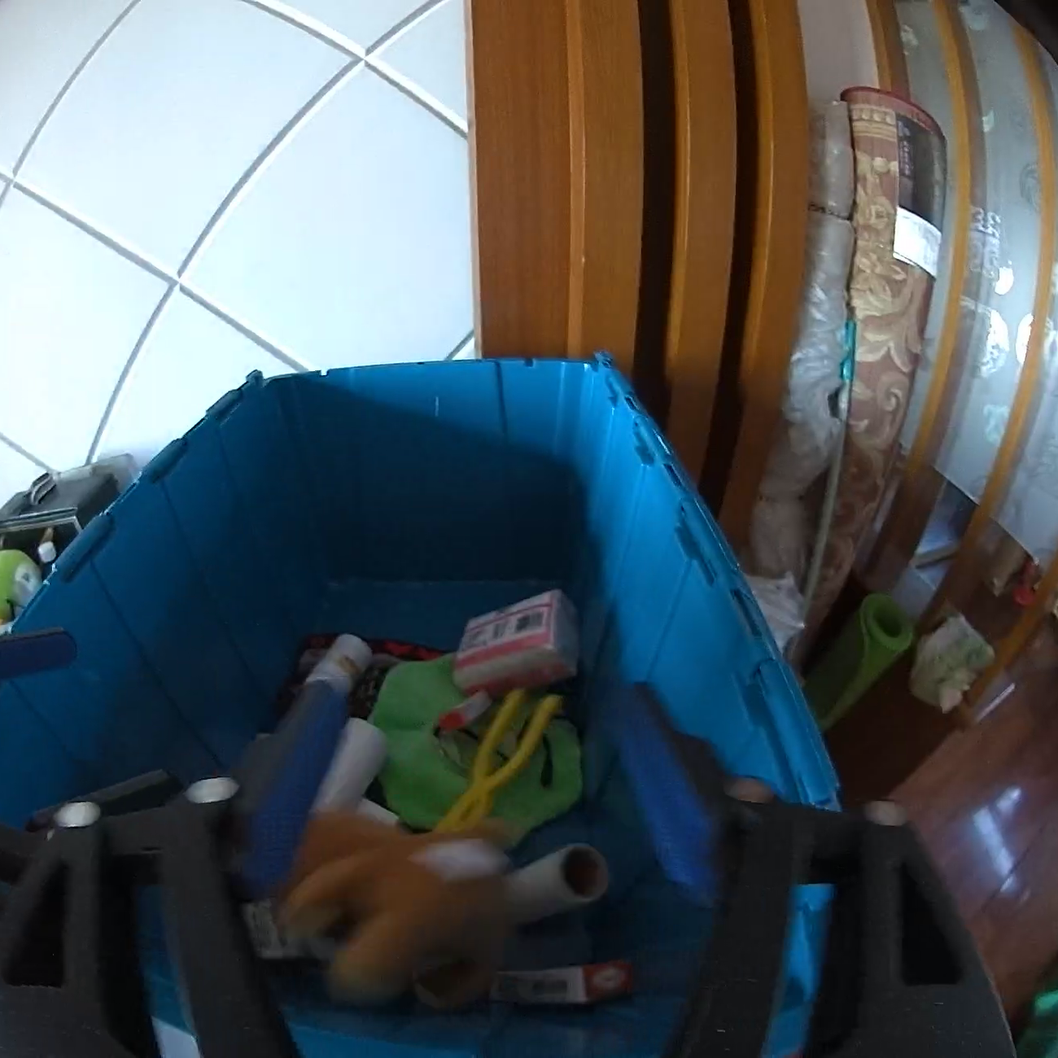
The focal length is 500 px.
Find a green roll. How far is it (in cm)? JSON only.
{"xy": [866, 652], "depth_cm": 77.3}
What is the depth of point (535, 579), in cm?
63.6
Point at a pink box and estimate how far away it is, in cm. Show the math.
Pixel: (520, 640)
Endpoints: (502, 609), (530, 688)
Apparent size = sqrt((530 - 502)**2 + (688 - 609)**2) = 84 px
True size ~ 8.4 cm
Distance from the camera = focal length * true size / apparent size = 500 * 8.4 / 84 = 50.0 cm
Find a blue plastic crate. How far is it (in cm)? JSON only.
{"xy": [410, 456], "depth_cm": 55.2}
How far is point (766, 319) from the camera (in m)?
0.603
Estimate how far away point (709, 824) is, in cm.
6.9
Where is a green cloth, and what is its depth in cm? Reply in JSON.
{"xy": [426, 733], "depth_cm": 42.5}
